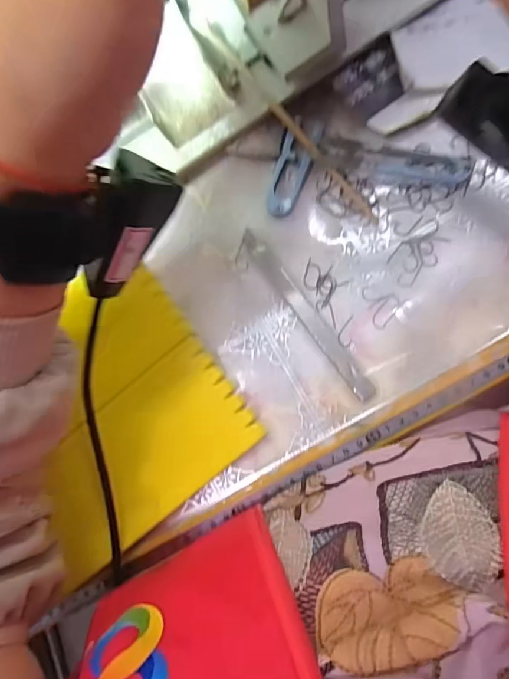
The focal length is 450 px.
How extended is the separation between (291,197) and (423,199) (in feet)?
0.28

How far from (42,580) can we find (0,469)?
78 mm

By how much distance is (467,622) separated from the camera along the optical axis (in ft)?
0.53

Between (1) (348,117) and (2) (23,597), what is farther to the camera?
(1) (348,117)

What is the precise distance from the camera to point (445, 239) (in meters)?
0.28

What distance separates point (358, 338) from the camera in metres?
0.29

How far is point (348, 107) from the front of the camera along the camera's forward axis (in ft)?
0.94

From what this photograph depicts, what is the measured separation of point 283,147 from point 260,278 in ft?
0.29

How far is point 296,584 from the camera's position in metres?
0.21

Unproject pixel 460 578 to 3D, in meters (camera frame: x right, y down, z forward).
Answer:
(0.085, 0.097, 0.181)

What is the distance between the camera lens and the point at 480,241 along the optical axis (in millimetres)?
268

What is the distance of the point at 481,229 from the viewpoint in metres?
0.27

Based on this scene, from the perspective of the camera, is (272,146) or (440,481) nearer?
(440,481)

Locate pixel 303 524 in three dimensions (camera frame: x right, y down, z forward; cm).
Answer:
(2.7, 9.6, 24.1)

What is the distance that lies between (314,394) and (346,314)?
2.23 inches

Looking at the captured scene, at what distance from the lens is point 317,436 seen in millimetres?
294

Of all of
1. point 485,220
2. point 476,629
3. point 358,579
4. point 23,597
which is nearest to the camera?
point 476,629

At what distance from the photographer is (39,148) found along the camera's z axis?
160 millimetres

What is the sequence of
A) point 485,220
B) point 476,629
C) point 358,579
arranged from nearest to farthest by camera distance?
point 476,629 → point 358,579 → point 485,220

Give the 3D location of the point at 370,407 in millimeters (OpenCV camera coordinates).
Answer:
(75, 43, 284)

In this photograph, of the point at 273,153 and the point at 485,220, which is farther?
the point at 273,153

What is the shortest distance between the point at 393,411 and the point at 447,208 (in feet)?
0.44

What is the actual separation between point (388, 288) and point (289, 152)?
0.368ft
